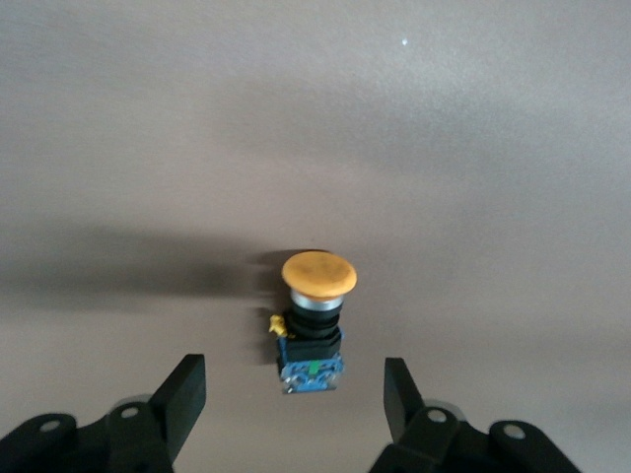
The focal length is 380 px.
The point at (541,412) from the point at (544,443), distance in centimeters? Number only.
28.5

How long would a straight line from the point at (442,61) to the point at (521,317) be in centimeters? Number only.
18.7

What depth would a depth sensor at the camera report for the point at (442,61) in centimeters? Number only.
18.5

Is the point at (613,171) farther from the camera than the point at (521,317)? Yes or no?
No

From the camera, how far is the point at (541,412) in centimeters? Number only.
32.8

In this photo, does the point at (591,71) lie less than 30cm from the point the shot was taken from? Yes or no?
Yes

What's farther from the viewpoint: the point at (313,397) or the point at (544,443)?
point at (313,397)

